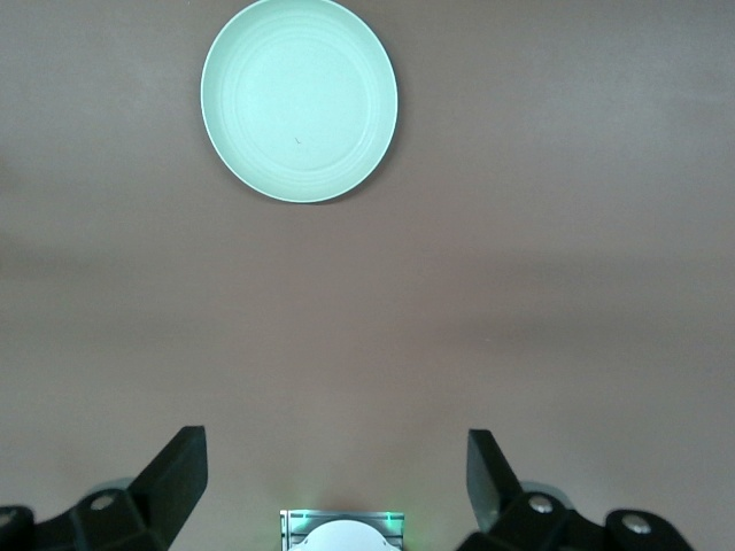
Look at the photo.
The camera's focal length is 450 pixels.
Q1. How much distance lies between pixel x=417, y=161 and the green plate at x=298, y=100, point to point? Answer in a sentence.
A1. It comes to 0.161 m.

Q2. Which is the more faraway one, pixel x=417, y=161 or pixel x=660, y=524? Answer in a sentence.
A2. It would be pixel x=417, y=161.

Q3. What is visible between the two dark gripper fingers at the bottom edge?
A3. A white rounded part

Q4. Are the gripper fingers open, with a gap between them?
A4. Yes, the two fingers are spread well apart.

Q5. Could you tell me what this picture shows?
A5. A round, pale mint-green plate sits on a plain brownish-grey surface, with two black gripper fingers and a small white, dome-like part at the bottom edge.

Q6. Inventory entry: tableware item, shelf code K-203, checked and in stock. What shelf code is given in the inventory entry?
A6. The shelf code is K-203.

